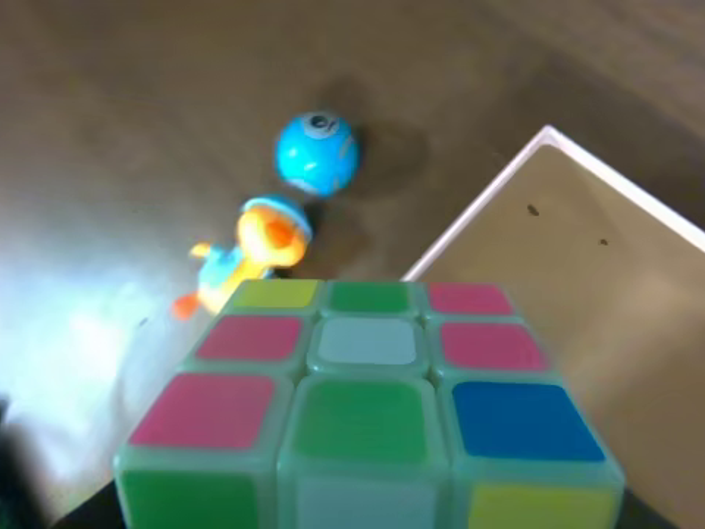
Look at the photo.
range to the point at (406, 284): 0.103 m.
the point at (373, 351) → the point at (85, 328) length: 0.456 m.
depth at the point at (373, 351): 0.078 m.
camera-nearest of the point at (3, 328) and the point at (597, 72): The point at (597, 72).
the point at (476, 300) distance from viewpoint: 0.096 m.
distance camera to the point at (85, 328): 0.450 m.
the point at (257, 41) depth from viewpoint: 0.434 m.
